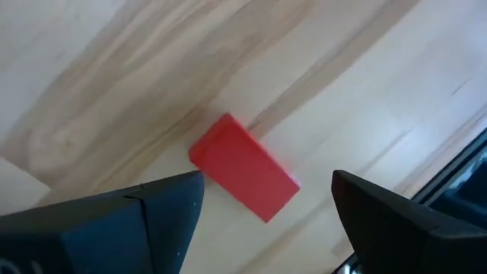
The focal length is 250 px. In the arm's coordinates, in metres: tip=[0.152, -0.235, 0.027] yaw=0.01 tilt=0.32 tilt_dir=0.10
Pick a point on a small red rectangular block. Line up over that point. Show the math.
Small red rectangular block: at (243, 169)
Spot straight below the gripper: (248, 159)
Offset right in the picture ≈ -0.003 m
Offset up in the picture ≈ -0.006 m
Picture right, in the arm's axes = (cos(yaw), sin(yaw)) = (cos(0.01), sin(0.01)) = (1.000, 0.010)
Picture up, in the arm's axes = (-sin(yaw), cos(yaw)) = (-0.010, 1.000)
Move = offset right × picture right + offset up × picture up = -0.003 × (1.000, 0.010) + (-0.006) × (-0.010, 1.000) = (-0.003, -0.006) m
Goal = tip + move = (0.152, -0.235) + (-0.003, -0.006) = (0.149, -0.241) m
Distance to move = √((-0.003)² + (-0.006)²) = 0.007 m
Lined up before moving (within 0.02 m)? 0.007 < 0.02, so yes
